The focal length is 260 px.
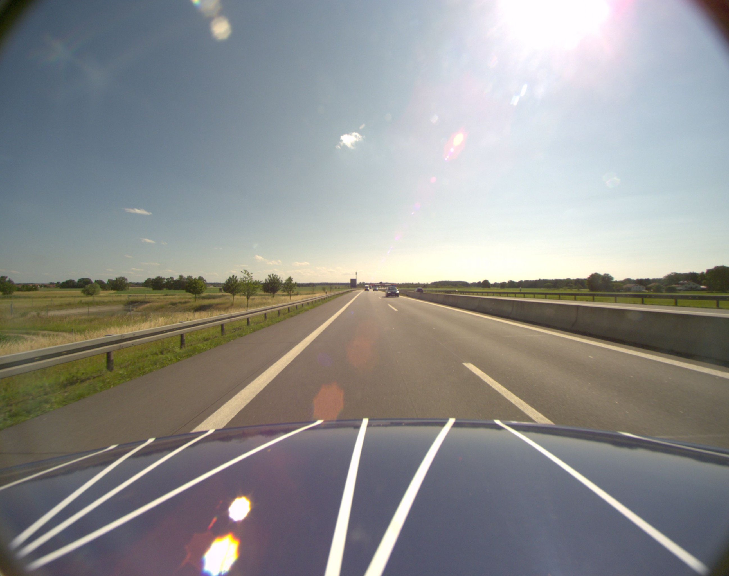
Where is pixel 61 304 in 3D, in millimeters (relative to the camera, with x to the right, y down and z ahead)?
(-63569, 2816, 53423)

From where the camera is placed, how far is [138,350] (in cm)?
539

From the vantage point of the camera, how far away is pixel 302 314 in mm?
16497

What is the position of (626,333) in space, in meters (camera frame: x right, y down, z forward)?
(6.49, 1.05, 6.39)

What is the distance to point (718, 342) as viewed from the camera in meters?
4.69

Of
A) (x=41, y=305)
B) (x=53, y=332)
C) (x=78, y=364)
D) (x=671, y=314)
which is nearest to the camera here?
(x=78, y=364)

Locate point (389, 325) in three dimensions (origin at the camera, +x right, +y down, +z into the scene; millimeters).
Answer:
(990, 1491, 11004)

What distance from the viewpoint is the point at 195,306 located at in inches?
1904

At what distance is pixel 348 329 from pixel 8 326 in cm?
4206

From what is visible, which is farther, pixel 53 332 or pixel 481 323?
pixel 53 332

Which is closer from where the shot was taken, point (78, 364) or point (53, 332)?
point (78, 364)

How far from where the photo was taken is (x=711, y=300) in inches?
580

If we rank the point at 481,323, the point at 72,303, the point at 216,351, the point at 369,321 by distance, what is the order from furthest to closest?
1. the point at 72,303
2. the point at 369,321
3. the point at 481,323
4. the point at 216,351

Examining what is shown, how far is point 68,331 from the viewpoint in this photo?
2555cm

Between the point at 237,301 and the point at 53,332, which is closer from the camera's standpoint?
the point at 53,332

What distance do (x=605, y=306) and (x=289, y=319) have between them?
69.4 ft

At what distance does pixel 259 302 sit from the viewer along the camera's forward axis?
43.4 metres

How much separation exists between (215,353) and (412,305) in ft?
54.9

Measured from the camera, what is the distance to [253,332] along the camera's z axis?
32.3 ft

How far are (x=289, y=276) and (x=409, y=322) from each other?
44.1 meters

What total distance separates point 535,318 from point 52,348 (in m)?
17.3

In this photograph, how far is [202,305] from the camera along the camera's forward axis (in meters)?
48.6

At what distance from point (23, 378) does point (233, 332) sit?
6964 millimetres
